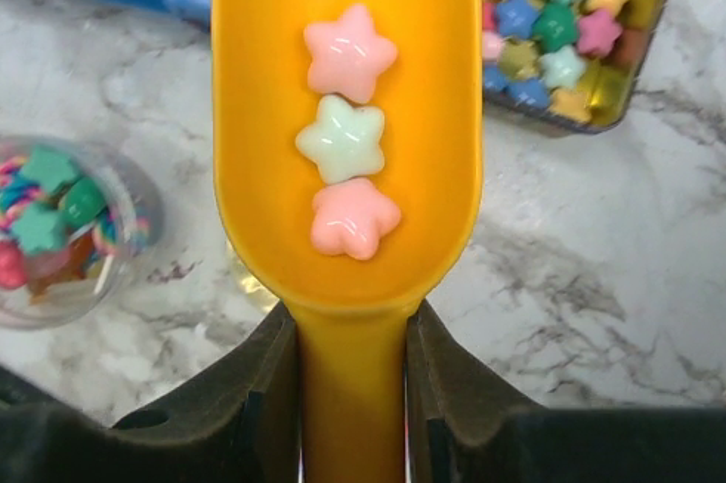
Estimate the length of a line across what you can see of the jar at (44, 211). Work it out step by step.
True size: about 8.2 cm
Edges: (44, 138), (44, 327)
Size in the image = 327 - 138 = 189 px
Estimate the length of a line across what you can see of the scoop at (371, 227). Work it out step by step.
True size: about 5.3 cm
Edges: (225, 227), (470, 227)
Size in the image = 470 - 225 = 245 px
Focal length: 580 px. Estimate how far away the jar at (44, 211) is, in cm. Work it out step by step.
Distance = focal length * true size / size in the image = 580 * 8.2 / 189 = 25.2 cm
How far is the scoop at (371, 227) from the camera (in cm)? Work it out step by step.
Distance = focal length * true size / size in the image = 580 * 5.3 / 245 = 12.5 cm
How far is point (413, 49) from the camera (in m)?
0.140
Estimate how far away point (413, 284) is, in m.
0.124
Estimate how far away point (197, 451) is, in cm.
5.2
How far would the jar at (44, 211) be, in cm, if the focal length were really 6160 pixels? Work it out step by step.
Distance = focal length * true size / size in the image = 6160 * 8.2 / 189 = 267.3 cm
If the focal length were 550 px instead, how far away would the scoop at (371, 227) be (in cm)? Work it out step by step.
Distance = focal length * true size / size in the image = 550 * 5.3 / 245 = 11.9 cm
